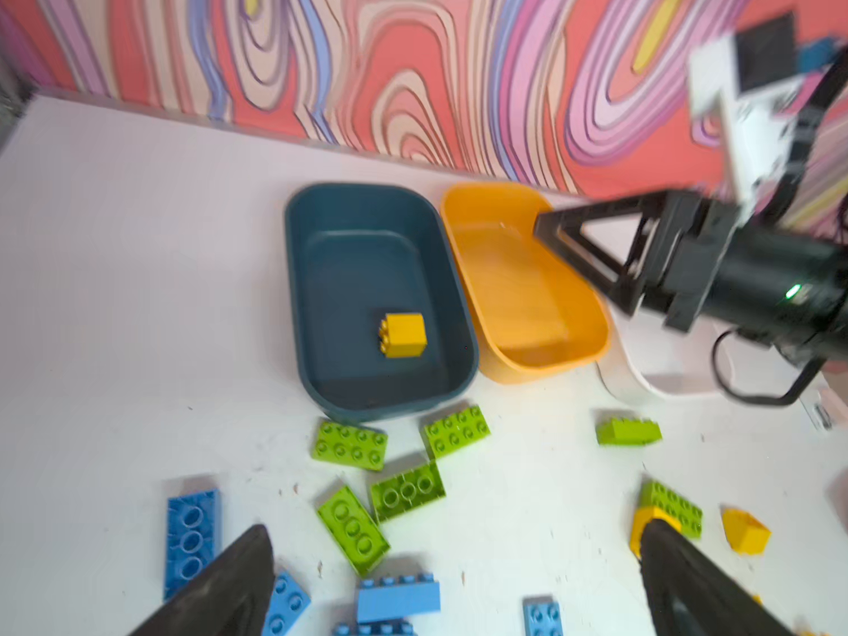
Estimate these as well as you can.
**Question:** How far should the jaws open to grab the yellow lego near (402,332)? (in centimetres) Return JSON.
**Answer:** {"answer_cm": 4.7}

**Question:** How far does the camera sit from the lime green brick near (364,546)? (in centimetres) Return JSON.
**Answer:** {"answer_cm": 31.7}

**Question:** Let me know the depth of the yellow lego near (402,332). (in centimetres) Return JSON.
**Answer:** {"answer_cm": 38.7}

